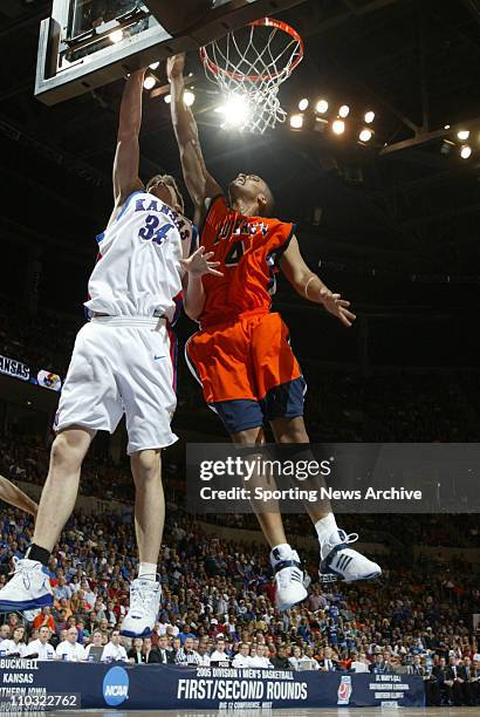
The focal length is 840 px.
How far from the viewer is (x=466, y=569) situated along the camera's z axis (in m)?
26.2

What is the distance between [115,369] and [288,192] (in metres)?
19.3

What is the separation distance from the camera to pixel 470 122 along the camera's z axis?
15.2 metres

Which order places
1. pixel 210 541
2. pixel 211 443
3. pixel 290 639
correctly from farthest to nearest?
1. pixel 211 443
2. pixel 210 541
3. pixel 290 639

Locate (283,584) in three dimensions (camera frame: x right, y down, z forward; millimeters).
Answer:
(221, 1136, 4223)

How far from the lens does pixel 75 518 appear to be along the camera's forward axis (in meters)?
18.4

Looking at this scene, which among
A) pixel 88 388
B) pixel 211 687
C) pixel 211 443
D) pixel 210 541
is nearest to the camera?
pixel 88 388

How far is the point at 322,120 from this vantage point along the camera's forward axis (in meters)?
15.1

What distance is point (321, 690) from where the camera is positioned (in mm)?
12719

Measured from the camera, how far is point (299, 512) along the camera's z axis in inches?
998

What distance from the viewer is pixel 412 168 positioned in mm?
20047

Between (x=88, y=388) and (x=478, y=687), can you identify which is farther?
(x=478, y=687)

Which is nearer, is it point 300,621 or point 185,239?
point 185,239

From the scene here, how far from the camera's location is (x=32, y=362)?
878 inches

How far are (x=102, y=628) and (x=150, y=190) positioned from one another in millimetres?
9023

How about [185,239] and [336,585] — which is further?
[336,585]

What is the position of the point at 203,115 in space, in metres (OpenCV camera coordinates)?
(-0.64, -4.22, 14.57)

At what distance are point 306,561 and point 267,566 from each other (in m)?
1.64

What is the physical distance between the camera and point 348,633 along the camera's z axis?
18.6m

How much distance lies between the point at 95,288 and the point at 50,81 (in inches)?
50.0

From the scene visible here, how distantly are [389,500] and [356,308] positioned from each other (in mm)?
6682

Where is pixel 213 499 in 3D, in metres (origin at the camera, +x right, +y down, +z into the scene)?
(-0.80, 4.29, 25.47)

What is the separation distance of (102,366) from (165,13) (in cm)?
182
